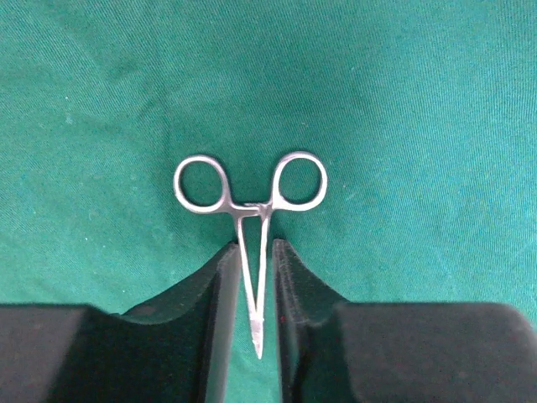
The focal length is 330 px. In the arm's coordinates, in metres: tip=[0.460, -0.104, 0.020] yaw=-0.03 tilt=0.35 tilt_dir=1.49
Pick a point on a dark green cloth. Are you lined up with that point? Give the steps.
Dark green cloth: at (411, 96)
Where the gripper would land: (255, 246)
Error right in the image ≈ 0.057 m
Error up in the image ≈ 0.067 m
Image right, in the arm's axes = (cos(yaw), sin(yaw)) = (cos(-0.03), sin(-0.03)) = (1.000, -0.030)
Image up, in the arm's axes = (-sin(yaw), cos(yaw)) = (0.030, 1.000)
Move = error right × image right + error up × image up = 0.057 × (1.000, -0.030) + 0.067 × (0.030, 1.000) = (0.059, 0.065) m
New position = tip + move = (0.460, -0.104) + (0.059, 0.065) = (0.519, -0.039) m
Distance to move = √(0.059² + 0.065²) = 0.088 m
Lined up (within 0.02 m)? 0.088 ≥ 0.02, so no
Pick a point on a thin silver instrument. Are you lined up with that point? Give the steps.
Thin silver instrument: at (277, 201)
Where the gripper would land: (255, 246)
Error right in the image ≈ 0.009 m
Error up in the image ≈ 0.024 m
Image right, in the arm's axes = (cos(yaw), sin(yaw)) = (cos(-0.03), sin(-0.03)) = (1.000, -0.030)
Image up, in the arm's axes = (-sin(yaw), cos(yaw)) = (0.030, 1.000)
Move = error right × image right + error up × image up = 0.009 × (1.000, -0.030) + 0.024 × (0.030, 1.000) = (0.010, 0.024) m
New position = tip + move = (0.460, -0.104) + (0.010, 0.024) = (0.470, -0.080) m
Distance to move = √(0.010² + 0.024²) = 0.026 m
Lined up (within 0.02 m)? 0.026 ≥ 0.02, so no
